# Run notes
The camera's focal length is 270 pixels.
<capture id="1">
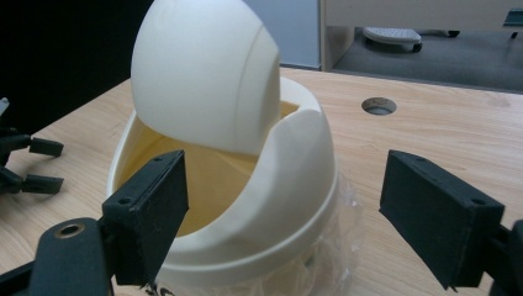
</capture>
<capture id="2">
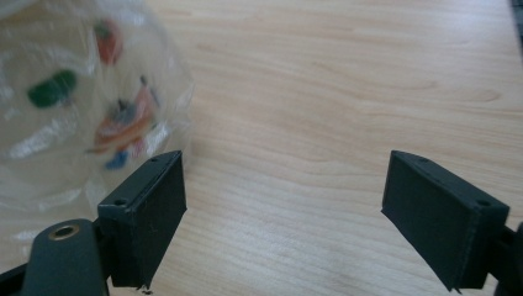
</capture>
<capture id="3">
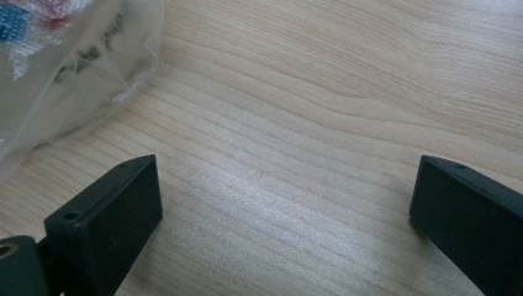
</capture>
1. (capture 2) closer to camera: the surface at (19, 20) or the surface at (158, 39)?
the surface at (19, 20)
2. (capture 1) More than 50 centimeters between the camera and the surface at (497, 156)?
no
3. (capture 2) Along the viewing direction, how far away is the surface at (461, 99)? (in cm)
19.7 centimeters
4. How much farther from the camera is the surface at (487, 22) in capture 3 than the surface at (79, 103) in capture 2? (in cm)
3.2 centimeters
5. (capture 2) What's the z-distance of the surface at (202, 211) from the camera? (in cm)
16.8 centimeters
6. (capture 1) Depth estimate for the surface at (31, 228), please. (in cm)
33.3 centimeters
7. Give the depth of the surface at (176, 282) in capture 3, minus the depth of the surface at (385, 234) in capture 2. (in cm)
-6.1 centimeters
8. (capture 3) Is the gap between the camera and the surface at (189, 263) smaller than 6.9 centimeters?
no
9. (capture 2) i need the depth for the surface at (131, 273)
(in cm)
6.5 centimeters
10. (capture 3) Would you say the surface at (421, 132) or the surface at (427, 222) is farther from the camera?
the surface at (421, 132)
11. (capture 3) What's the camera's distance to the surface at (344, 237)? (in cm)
9.5 centimeters
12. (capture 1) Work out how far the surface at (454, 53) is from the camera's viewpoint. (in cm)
158.4 centimeters
